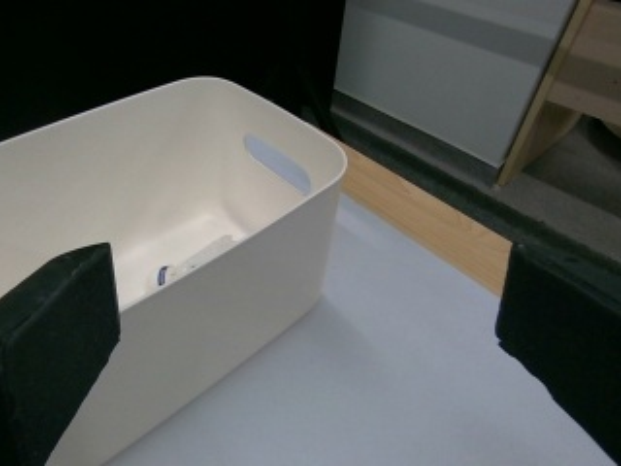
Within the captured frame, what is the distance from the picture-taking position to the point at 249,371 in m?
0.322

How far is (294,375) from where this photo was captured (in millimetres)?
323

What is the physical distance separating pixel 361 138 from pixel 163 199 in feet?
4.606

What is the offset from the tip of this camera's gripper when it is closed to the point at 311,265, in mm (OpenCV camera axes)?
(2, 16, 190)

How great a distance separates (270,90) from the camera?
1.479 m

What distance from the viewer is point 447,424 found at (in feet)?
1.004

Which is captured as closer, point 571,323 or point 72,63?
point 571,323

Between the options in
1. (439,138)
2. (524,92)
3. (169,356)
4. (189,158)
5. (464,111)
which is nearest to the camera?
(169,356)

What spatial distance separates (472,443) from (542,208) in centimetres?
133.3

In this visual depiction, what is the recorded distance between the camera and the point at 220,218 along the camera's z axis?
16.86 inches

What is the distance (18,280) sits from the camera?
32.0cm

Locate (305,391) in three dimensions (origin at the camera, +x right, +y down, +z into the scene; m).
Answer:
(-0.004, 0.118, 0.315)

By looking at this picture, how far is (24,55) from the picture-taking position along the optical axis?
857mm

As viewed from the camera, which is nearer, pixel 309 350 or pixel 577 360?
pixel 577 360

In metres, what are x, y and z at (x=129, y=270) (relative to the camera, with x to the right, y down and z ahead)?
(-0.167, 0.035, 0.373)

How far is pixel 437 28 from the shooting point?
1.356 metres

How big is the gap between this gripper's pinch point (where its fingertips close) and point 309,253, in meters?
0.178

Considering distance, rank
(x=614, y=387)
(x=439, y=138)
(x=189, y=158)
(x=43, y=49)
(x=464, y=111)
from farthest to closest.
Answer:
(x=439, y=138), (x=464, y=111), (x=43, y=49), (x=189, y=158), (x=614, y=387)

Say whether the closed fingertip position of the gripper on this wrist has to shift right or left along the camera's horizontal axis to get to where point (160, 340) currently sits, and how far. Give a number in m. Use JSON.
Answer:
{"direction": "left", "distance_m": 0.079}

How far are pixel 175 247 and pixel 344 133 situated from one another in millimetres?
1453

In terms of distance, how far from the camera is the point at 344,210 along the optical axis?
18.03 inches

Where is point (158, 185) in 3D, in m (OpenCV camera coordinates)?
(-0.141, -0.044, 0.379)

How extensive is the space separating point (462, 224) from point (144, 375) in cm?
37.3

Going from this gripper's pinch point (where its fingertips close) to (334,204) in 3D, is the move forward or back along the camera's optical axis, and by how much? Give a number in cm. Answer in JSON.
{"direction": "forward", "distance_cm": 16.6}

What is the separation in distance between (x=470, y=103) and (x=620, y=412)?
4.904ft

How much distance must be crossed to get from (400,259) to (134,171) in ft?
0.844

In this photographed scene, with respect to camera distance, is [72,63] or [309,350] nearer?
[309,350]
